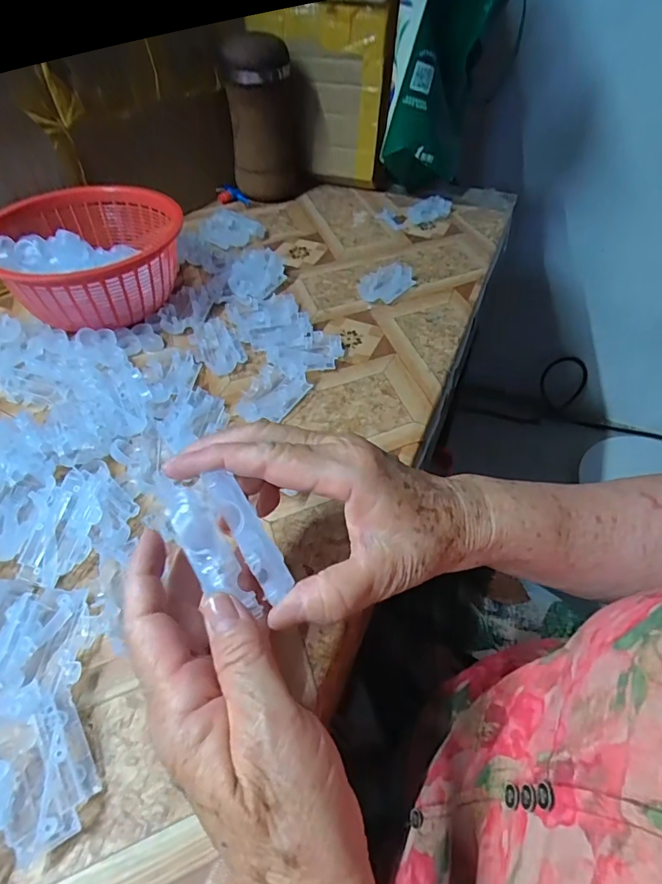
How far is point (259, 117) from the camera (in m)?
0.658
